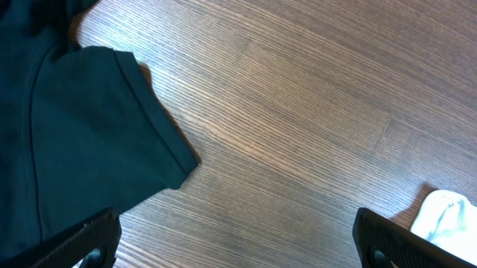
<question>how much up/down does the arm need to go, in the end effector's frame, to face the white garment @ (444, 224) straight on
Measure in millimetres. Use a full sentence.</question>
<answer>For the arm to point straight at the white garment @ (444, 224), its up/down shift in the gripper's own frame is 127 mm down.</answer>
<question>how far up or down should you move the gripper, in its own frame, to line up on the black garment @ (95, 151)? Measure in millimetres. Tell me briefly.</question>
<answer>You'd move 33 mm down.</answer>
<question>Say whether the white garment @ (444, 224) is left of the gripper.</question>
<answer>No.</answer>
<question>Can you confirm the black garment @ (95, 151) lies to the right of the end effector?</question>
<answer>No.</answer>
